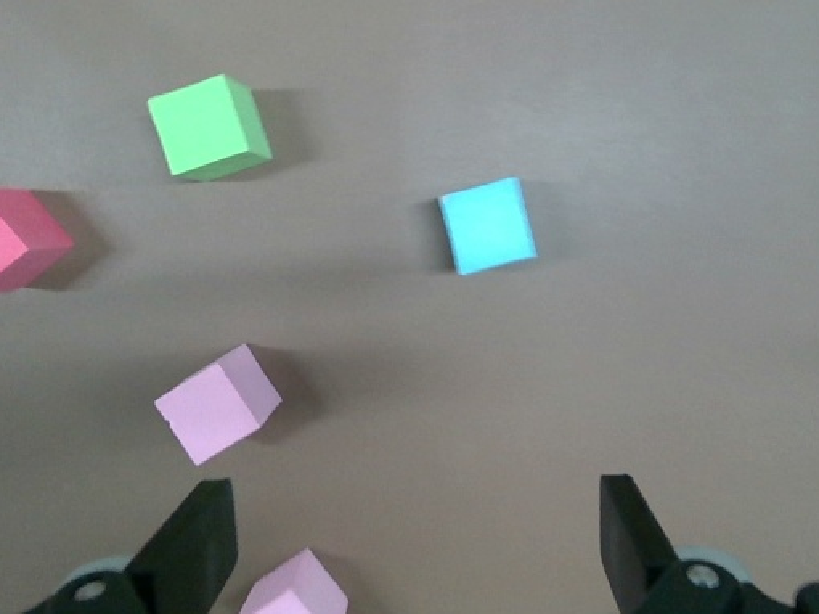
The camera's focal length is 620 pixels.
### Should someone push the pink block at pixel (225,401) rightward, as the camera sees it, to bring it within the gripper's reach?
yes

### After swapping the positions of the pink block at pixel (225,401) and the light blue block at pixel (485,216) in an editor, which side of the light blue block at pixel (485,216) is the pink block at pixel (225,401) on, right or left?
right

